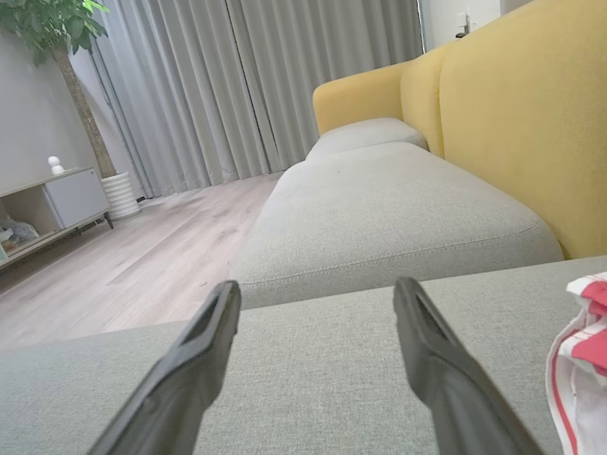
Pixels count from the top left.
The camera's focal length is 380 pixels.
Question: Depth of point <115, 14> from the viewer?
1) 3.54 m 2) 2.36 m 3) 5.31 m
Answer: 1)

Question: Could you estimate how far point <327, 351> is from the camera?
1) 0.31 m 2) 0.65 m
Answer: 1)

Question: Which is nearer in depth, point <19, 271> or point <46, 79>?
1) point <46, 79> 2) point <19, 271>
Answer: 2)

